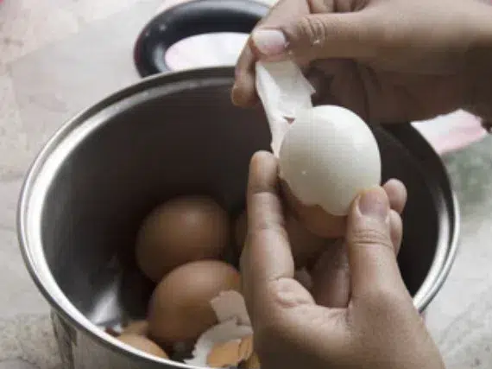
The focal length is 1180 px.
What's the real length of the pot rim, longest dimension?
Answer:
19.6 cm
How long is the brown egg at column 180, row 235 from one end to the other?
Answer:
5.1 cm
